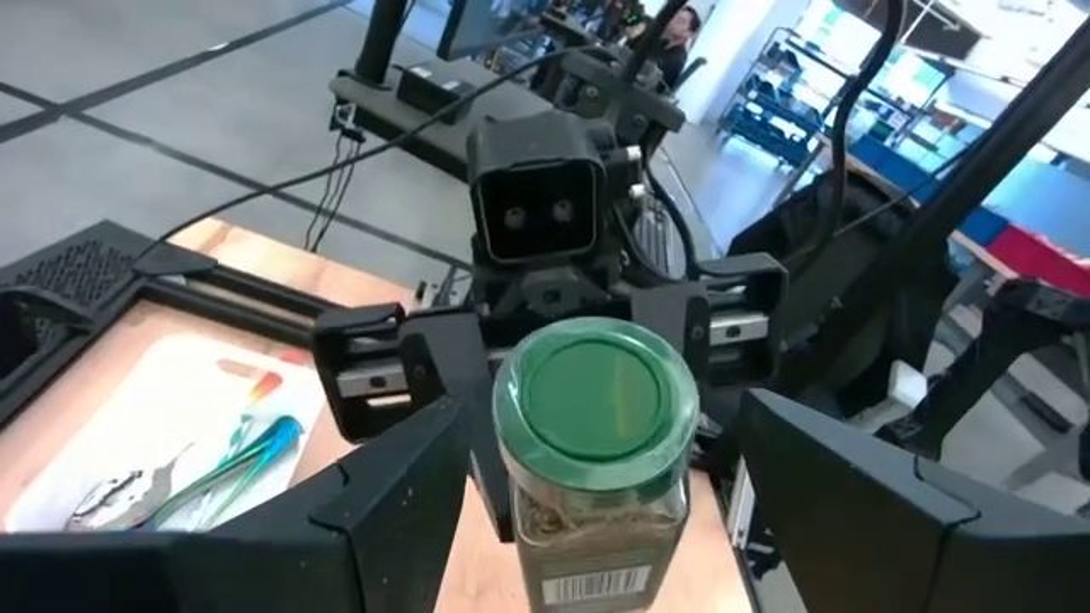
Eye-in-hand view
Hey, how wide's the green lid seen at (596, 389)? The green lid seen at (596, 389) is approximately 1.7 inches in width.
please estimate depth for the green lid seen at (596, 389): The distance between the camera and the green lid seen at (596, 389) comes out to 4.8 inches.
